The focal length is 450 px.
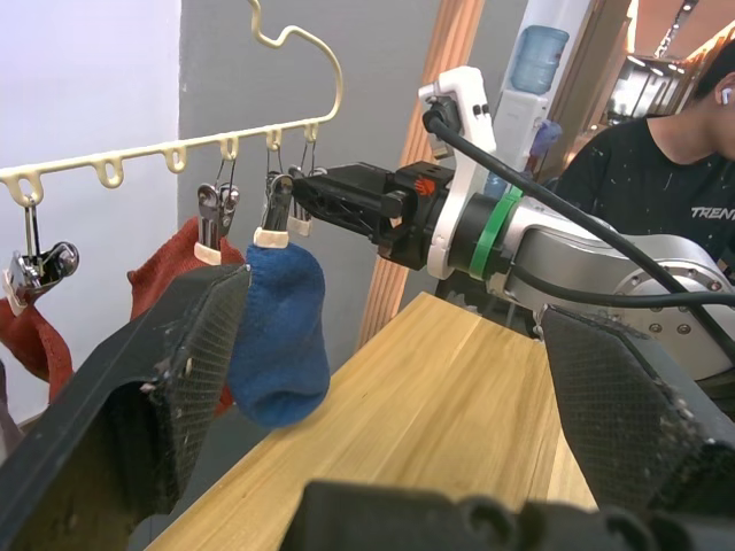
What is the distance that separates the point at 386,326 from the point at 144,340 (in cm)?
56.4

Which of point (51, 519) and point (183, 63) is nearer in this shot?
point (51, 519)

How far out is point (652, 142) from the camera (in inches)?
35.12

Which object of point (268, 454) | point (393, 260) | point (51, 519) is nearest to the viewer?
point (51, 519)

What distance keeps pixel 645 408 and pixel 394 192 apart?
20.3 cm

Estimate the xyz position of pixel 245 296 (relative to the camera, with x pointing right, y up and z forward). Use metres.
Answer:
(-0.027, -0.004, 0.102)

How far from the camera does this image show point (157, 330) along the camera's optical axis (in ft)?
0.225

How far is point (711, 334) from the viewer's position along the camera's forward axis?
20.1 cm

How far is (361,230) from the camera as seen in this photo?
0.268 metres

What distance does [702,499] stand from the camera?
6.1 centimetres

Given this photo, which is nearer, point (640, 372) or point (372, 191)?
point (640, 372)

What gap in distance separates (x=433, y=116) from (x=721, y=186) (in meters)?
0.945

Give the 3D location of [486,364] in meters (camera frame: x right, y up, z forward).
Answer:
(0.155, -0.112, 0.584)

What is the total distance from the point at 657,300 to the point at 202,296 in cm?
19.6

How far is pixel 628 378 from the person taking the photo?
7.4cm

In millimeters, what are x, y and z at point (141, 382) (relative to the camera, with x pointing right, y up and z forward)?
(-30, -14, 60)

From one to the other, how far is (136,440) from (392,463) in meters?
0.400

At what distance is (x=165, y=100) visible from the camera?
0.883 meters

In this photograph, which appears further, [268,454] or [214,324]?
[268,454]

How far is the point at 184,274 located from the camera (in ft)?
0.281

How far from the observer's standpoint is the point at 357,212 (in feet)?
0.855

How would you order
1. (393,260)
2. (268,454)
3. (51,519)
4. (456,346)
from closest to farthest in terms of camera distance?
1. (51,519)
2. (393,260)
3. (268,454)
4. (456,346)
